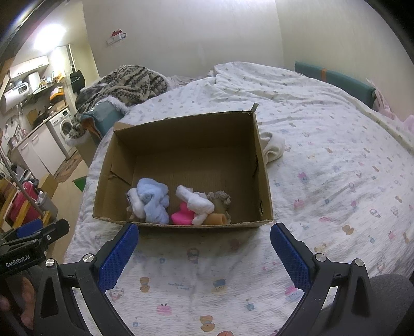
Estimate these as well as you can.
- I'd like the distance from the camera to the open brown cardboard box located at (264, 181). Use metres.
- about 0.21 metres
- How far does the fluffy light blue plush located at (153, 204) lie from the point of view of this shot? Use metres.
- about 0.24 metres
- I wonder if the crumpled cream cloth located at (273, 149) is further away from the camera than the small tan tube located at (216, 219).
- yes
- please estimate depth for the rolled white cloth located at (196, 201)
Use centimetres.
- about 25 centimetres
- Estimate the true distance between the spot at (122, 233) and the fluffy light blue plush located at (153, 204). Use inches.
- about 6 inches
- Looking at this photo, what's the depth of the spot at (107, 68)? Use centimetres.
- about 120 centimetres
